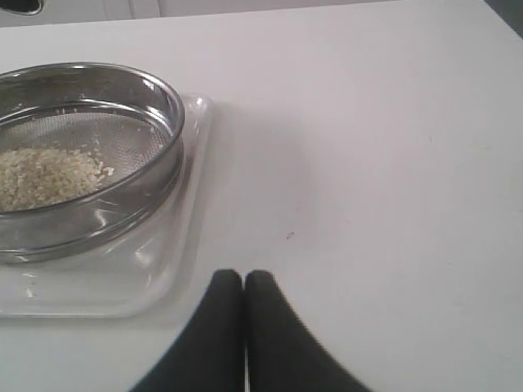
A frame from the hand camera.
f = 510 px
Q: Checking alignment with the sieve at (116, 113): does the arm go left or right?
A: left
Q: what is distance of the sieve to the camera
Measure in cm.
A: 47.2 centimeters
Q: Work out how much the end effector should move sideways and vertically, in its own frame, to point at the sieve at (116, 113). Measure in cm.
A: 10.6 centimeters to the left, then 4.1 centimeters down
